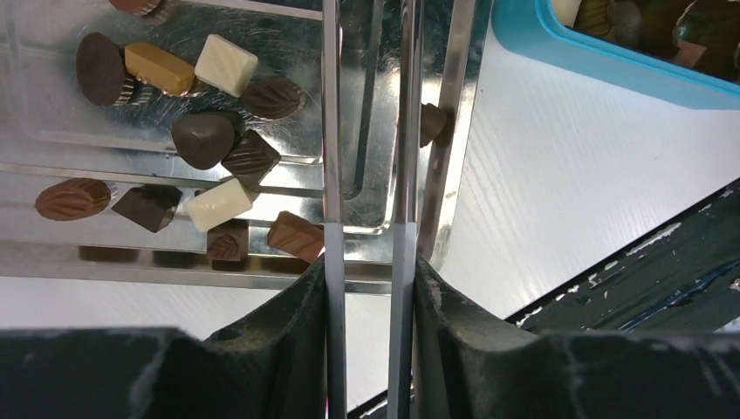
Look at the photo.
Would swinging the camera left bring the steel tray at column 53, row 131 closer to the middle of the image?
yes
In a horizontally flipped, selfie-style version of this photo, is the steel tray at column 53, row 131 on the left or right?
right
